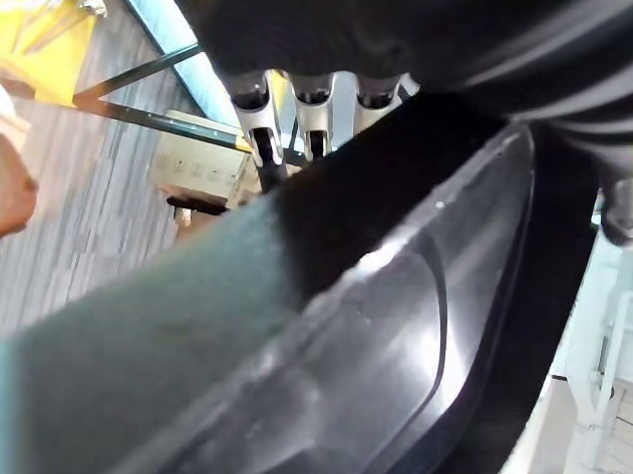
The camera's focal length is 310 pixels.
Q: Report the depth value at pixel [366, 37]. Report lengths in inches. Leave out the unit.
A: 2.6
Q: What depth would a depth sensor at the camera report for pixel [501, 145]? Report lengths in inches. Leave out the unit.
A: 3.7
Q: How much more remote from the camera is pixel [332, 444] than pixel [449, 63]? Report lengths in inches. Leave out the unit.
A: 1.0
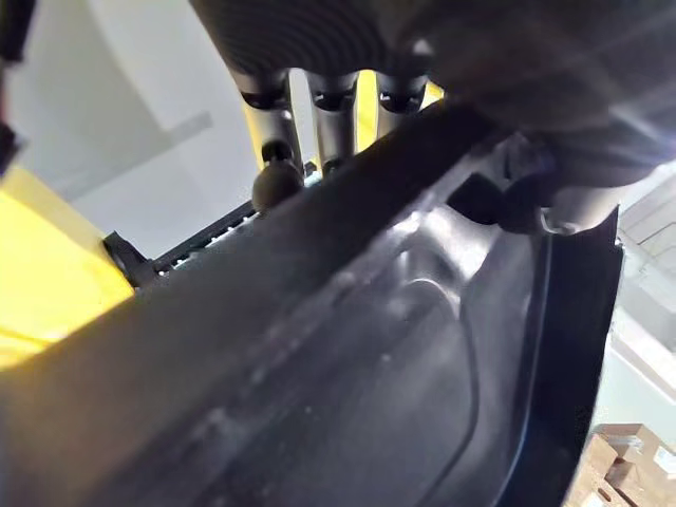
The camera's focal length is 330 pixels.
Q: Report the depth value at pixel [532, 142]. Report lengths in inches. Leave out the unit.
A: 2.5
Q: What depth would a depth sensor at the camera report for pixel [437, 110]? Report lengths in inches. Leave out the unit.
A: 2.9
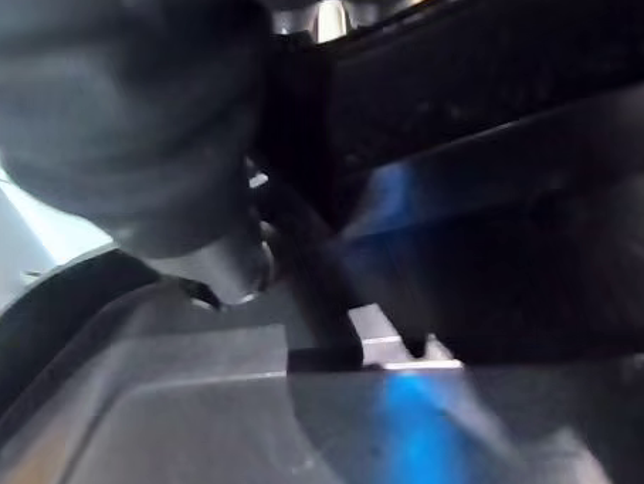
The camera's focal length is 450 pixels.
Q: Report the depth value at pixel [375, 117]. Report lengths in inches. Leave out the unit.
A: 3.3
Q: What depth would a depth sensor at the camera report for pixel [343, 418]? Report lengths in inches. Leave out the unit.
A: 4.4
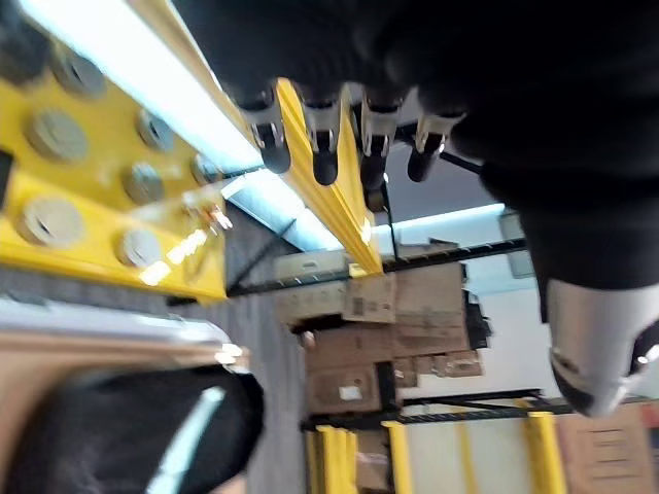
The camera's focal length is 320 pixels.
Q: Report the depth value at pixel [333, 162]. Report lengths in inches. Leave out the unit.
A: 6.0
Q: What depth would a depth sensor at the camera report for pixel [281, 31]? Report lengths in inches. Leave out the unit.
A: 2.5
